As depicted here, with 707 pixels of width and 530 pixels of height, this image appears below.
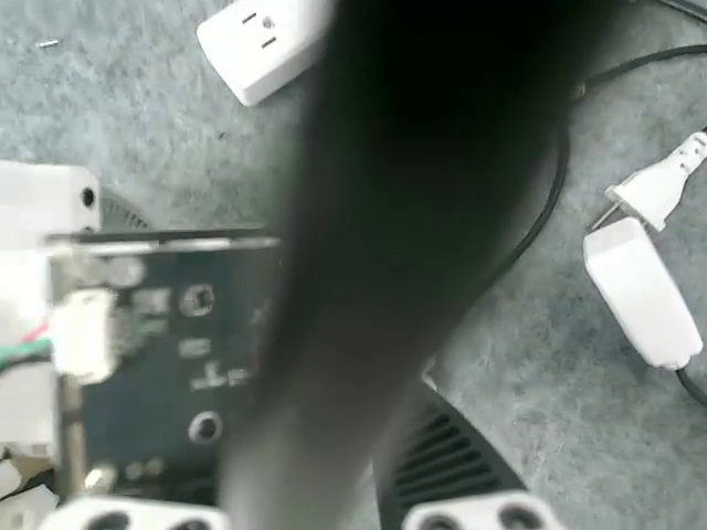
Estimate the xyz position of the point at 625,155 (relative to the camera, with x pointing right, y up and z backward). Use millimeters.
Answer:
(105, 44, -201)

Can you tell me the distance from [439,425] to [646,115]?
170 mm

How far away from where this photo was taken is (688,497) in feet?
0.660

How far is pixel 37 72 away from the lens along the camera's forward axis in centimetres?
20.9

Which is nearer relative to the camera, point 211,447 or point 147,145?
point 211,447

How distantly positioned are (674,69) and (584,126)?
0.042 meters

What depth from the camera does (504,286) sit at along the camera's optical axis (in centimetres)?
20.3

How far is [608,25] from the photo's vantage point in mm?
201

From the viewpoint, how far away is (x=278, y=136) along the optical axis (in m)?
0.205

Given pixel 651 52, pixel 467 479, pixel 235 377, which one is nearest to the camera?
pixel 467 479

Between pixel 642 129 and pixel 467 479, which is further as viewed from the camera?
pixel 642 129

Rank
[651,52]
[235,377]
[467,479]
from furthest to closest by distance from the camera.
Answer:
[651,52]
[235,377]
[467,479]

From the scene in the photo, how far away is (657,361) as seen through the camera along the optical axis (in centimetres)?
18.2

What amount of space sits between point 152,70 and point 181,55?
0.044 ft

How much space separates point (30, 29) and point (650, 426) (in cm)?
30.4

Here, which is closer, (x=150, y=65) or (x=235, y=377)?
(x=235, y=377)

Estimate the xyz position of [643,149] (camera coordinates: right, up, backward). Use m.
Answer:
(0.112, 0.047, -0.201)

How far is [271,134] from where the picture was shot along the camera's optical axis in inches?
8.07

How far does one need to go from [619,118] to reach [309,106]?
0.125 metres

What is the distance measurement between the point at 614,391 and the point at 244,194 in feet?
0.558

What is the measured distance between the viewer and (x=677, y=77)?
0.656ft

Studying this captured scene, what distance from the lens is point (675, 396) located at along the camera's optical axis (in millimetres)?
201

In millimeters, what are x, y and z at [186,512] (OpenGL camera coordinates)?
(-25, -35, -71)
